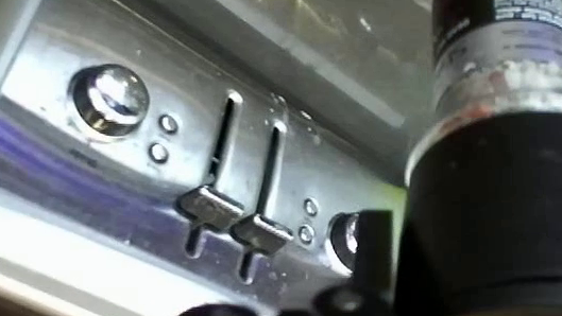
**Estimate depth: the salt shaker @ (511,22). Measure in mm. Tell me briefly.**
Roughly 180mm.

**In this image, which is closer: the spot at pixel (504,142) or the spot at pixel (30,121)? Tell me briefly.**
Going with the spot at pixel (504,142).

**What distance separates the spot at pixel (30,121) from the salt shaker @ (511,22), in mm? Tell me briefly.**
Around 254mm.

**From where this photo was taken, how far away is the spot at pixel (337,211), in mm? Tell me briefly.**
The spot at pixel (337,211) sits about 469mm away.

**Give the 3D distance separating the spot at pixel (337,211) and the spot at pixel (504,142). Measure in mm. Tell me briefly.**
Just about 326mm.

